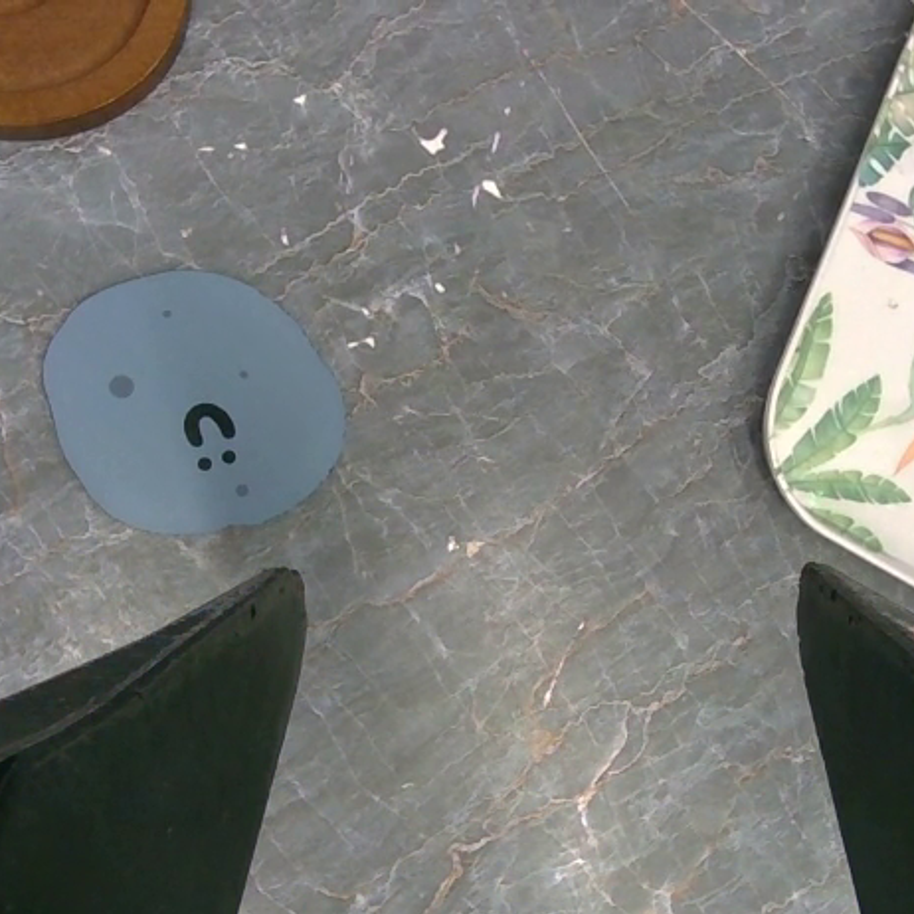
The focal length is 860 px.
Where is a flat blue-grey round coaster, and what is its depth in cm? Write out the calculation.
Position in the image: (194, 402)
Endpoints: (57, 440), (325, 364)
Size in the image = √((325 − 57)² + (440 − 364)²) = 279 px
True size ≈ 8.3 cm
Depth = focal length × true size / size in the image = 860 × 8.3 / 279 = 25.6 cm
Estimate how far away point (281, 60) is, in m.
0.284
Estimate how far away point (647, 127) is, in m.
0.330
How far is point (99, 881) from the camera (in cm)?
8.2
